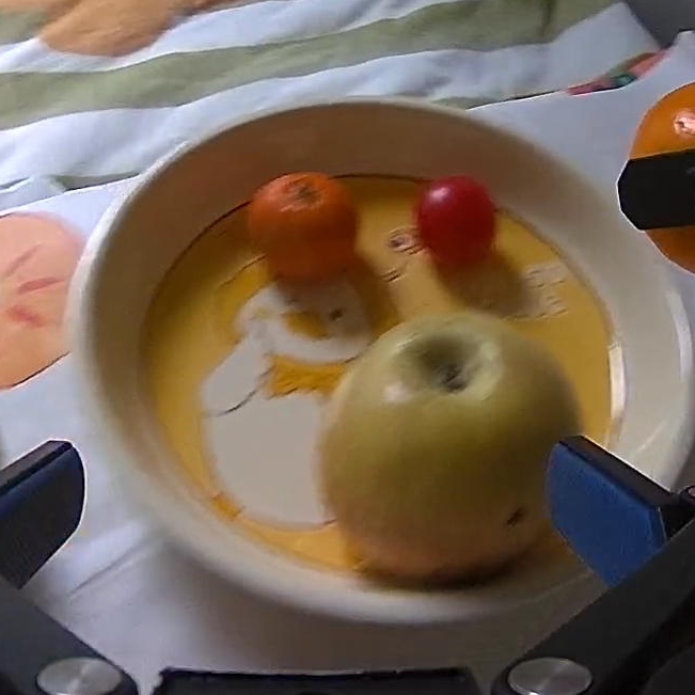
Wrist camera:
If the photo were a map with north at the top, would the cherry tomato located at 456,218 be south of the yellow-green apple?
No.
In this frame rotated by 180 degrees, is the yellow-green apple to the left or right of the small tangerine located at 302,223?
Left.
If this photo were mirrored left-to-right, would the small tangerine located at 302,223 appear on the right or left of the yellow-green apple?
Right.
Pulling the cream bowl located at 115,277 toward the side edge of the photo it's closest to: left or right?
Left.
